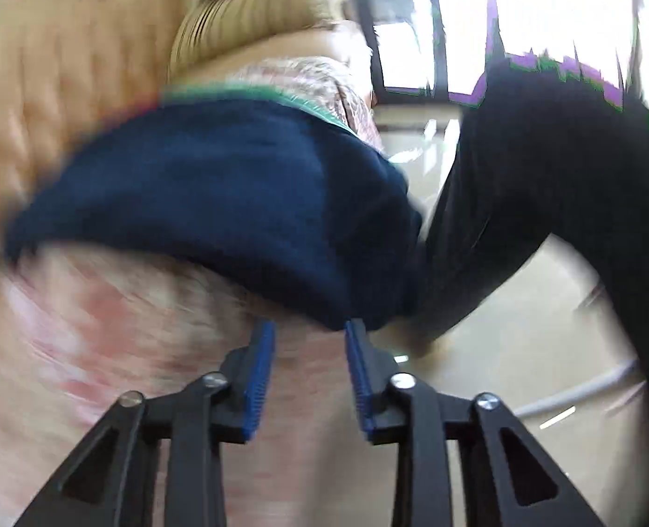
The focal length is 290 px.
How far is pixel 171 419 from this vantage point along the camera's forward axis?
0.054 metres

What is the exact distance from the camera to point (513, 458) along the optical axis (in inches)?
1.90

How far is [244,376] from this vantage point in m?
0.073

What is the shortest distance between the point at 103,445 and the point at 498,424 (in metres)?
0.098

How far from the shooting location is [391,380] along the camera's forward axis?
2.96 inches

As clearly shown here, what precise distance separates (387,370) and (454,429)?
0.029 m

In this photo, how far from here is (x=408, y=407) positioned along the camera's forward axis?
6.6cm

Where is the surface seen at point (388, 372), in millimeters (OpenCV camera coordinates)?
(20, 33, 82)

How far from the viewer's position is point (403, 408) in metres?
0.068

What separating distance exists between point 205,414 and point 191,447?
0.43 inches

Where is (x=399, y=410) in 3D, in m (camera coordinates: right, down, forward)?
(0.021, 0.039, 0.068)

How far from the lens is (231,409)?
0.204ft

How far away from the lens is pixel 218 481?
0.043 m

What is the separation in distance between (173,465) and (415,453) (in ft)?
0.167

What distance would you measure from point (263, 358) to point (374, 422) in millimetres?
39

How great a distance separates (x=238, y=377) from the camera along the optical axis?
2.86 inches

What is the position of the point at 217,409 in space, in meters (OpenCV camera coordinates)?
(-0.026, 0.037, 0.061)

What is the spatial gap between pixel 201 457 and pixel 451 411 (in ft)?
0.205
